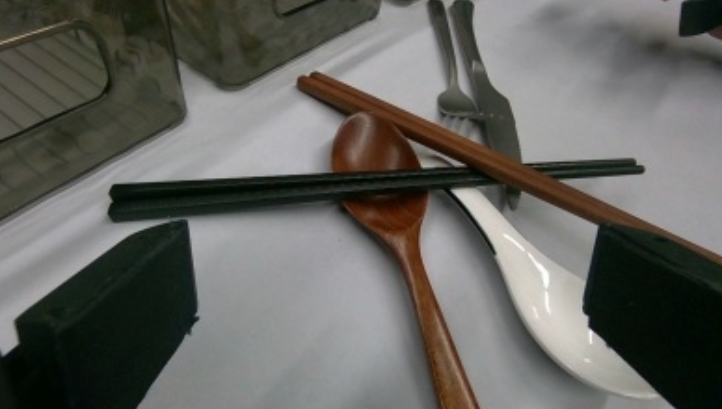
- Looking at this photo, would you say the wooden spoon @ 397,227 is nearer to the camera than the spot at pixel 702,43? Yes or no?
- Yes.
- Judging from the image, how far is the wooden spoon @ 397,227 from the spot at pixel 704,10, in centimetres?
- 26.6 cm.
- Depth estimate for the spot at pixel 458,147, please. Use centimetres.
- 19.2 cm.
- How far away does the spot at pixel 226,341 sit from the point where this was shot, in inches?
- 5.4 in.
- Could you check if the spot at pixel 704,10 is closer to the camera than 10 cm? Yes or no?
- No.
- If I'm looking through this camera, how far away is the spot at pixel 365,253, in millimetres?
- 170 mm.
